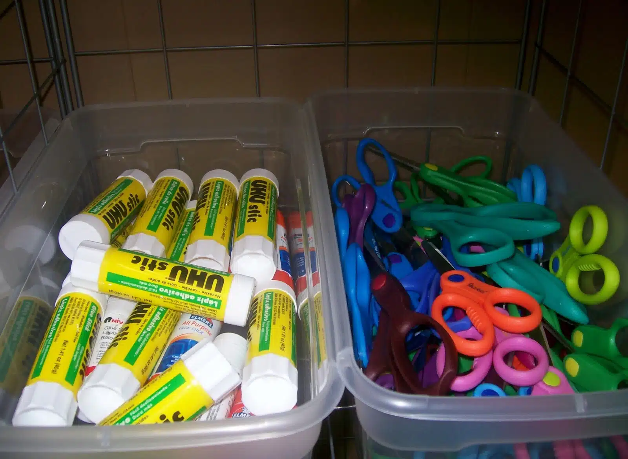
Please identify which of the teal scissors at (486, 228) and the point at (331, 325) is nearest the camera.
The point at (331, 325)

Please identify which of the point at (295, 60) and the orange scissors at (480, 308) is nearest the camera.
The orange scissors at (480, 308)

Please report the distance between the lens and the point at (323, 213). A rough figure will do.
55cm

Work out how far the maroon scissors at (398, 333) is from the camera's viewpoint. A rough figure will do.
51cm

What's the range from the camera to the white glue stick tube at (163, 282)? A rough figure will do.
54cm

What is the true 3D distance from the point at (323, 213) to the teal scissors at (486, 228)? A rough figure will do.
12cm

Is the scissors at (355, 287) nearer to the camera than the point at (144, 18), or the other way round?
The scissors at (355, 287)

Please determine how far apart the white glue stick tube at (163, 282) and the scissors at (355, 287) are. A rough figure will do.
13cm

